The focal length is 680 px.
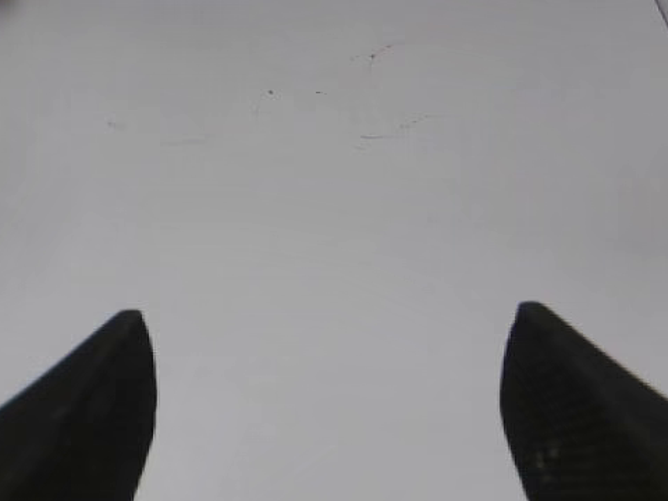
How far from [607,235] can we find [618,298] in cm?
4.4

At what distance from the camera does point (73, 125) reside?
1.443 ft

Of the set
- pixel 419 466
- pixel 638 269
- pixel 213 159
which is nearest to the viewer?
pixel 419 466

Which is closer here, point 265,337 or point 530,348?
point 530,348

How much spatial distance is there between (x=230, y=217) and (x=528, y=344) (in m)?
0.31

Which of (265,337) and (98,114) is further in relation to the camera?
(98,114)

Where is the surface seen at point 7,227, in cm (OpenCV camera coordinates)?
(-18.4, -1.3, 39.0)

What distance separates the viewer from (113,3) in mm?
519

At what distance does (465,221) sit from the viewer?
409 mm

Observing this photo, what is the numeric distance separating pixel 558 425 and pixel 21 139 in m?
0.41

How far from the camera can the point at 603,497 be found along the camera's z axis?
0.285 ft

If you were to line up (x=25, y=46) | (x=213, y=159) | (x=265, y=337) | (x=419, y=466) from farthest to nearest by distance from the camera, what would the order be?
(x=25, y=46), (x=213, y=159), (x=265, y=337), (x=419, y=466)

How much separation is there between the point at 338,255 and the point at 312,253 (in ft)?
0.05

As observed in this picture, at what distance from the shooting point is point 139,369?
0.11 metres

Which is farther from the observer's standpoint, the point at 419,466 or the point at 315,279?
the point at 315,279

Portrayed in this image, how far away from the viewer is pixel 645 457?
7.7cm

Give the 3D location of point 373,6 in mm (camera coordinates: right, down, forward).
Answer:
(31, -194, 535)

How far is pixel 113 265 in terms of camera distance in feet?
1.24

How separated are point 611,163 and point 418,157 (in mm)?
127

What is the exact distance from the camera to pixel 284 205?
40.9 cm

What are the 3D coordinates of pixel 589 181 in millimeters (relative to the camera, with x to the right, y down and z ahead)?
(163, -44, 433)

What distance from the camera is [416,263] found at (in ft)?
1.27

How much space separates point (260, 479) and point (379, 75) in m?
0.29
